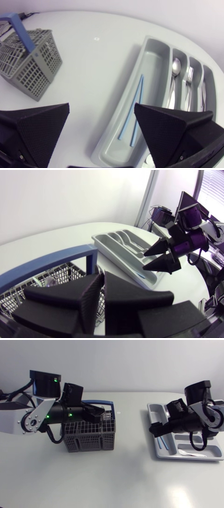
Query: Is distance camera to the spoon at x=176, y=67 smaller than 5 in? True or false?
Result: false
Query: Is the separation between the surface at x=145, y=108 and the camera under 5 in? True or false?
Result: true
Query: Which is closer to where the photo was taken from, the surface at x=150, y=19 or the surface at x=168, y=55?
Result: the surface at x=168, y=55
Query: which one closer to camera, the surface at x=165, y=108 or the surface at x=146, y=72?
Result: the surface at x=165, y=108
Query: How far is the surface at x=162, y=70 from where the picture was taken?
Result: 11.1 in
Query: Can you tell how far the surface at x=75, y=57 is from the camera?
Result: 12.2 in
